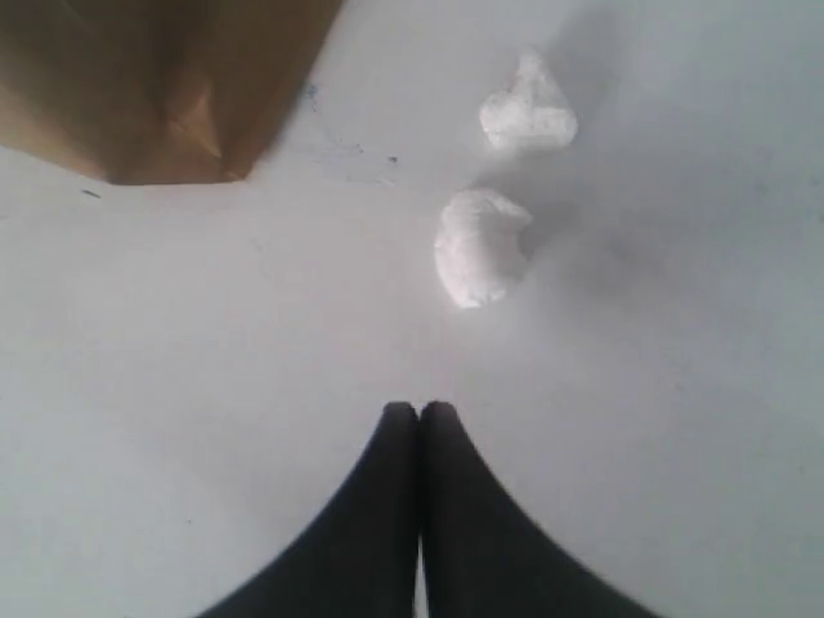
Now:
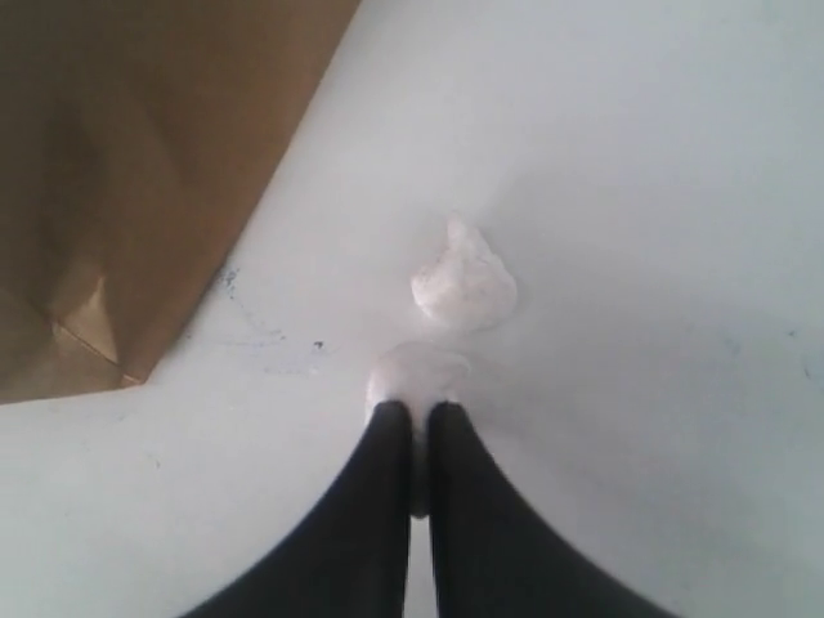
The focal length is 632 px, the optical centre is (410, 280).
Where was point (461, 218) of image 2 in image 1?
[531, 50]
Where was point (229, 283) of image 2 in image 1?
[312, 97]
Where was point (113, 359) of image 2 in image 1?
[218, 156]
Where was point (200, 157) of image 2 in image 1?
out of view
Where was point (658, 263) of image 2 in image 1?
[711, 108]
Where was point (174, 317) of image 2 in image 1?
[266, 124]
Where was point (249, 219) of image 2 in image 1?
[329, 35]
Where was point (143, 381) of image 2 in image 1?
[242, 178]
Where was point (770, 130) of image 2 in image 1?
out of view
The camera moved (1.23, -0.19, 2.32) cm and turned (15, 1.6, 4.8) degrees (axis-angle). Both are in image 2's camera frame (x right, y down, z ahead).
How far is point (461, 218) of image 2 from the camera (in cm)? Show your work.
Match in image 1: (531, 50)
Lens distortion: small
Without the rotation = (531, 50) rotated by (-15, -1.6, -4.8) degrees = (495, 217)
Disparity in x = 495 - 461 = 34 px
Pixels from centre = 495 - 410 = 85 px
Depth = (focal length × move right - pixels from centre × move ahead) / disparity = (632 × 1.23 - 85 × 2.32) / 34 = (777.36 - 197.2) / 34 = 580.16 / 34 = 17.1 cm
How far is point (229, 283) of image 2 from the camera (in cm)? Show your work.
Match in image 1: (312, 97)
Lens distortion: small
Without the rotation = (312, 97) rotated by (-15, -1.6, -4.8) degrees = (290, 276)
Disparity in x = 290 - 229 = 61 px
Pixels from centre = 290 - 410 = -120 px
Depth = (focal length × move right - pixels from centre × move ahead) / disparity = (632 × 1.23 - (-120) × 2.32) / 61 = (777.36 - (-278.4)) / 61 = 1055.76 / 61 = 17.3 cm
